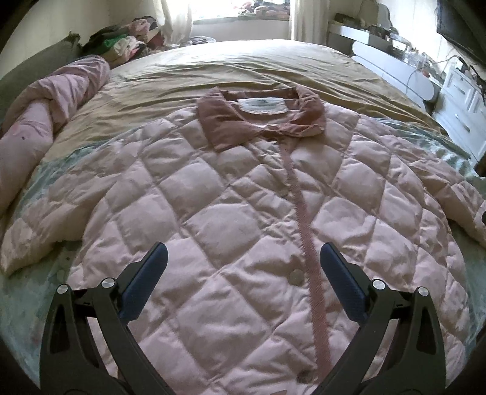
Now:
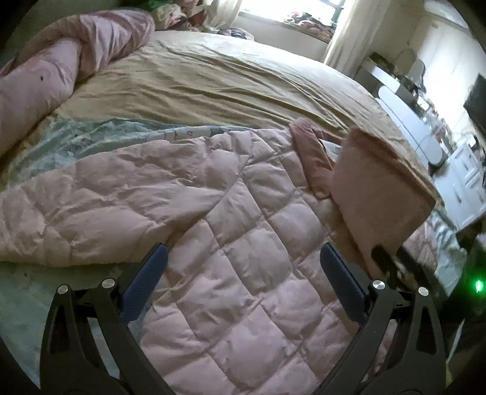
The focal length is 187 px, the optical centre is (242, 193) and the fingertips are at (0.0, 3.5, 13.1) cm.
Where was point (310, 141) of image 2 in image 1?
[212, 103]
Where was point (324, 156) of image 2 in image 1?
[230, 110]
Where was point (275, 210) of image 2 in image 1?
[166, 175]
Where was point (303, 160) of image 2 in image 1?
[203, 122]
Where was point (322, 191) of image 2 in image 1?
[223, 142]
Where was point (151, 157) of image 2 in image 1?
[84, 166]
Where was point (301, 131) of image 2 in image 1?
[205, 98]
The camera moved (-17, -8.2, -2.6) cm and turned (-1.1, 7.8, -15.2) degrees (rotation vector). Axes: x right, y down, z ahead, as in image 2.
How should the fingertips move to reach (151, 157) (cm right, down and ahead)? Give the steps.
In image 1: (84, 166)
Lens distortion: too large to triangulate
Estimated depth ~ 23.4 cm
Right of the camera ~ -12.7 cm
Down from the camera ~ -5.0 cm
Offset = (right, down, depth) - fingertips = (-12.7, -5.0, 23.4) - (0.0, 3.5, 13.1) = (-12.7, -8.5, 10.3) cm
Would the fingertips close on that exact spot? no
